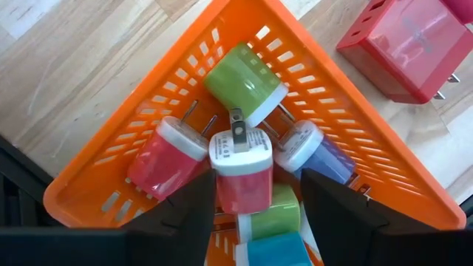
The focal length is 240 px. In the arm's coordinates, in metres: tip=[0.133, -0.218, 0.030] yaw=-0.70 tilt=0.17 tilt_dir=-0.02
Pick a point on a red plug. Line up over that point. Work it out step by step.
Red plug: pixel (240, 174)
Going straight down, the gripper lands at: (260, 176)
Error right in the image ~ -0.011 m
Error up in the image ~ 0.009 m
Image right, in the arm's axes = (cos(yaw), sin(yaw)) = (cos(-0.70), sin(-0.70)) = (0.765, -0.644)
Image up, in the arm's axes = (-sin(yaw), cos(yaw)) = (0.644, 0.765)
Move = error right * image right + error up * image up = -0.011 * (0.765, -0.644) + 0.009 * (0.644, 0.765) = (-0.003, 0.014) m
Goal = tip + move = (0.133, -0.218) + (-0.003, 0.014) = (0.130, -0.204) m
Distance to move = sqrt((-0.003)**2 + 0.014**2) = 0.014 m
Lined up before moving (within 0.02 m)? 0.014 < 0.02, so yes
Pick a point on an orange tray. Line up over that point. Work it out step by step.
Orange tray: pixel (111, 185)
Going straight down, the gripper lands at: (260, 176)
Error right in the image ~ -0.066 m
Error up in the image ~ -0.001 m
Image right, in the arm's axes = (cos(yaw), sin(yaw)) = (cos(-0.70), sin(-0.70)) = (0.765, -0.644)
Image up, in the arm's axes = (-sin(yaw), cos(yaw)) = (0.644, 0.765)
Move = error right * image right + error up * image up = -0.066 * (0.765, -0.644) + (-0.001) * (0.644, 0.765) = (-0.051, 0.042) m
Goal = tip + move = (0.133, -0.218) + (-0.051, 0.042) = (0.082, -0.176) m
Distance to move = sqrt((-0.051)**2 + 0.042**2) = 0.066 m
Lined up before moving (within 0.02 m)? 0.066 >= 0.02, so no
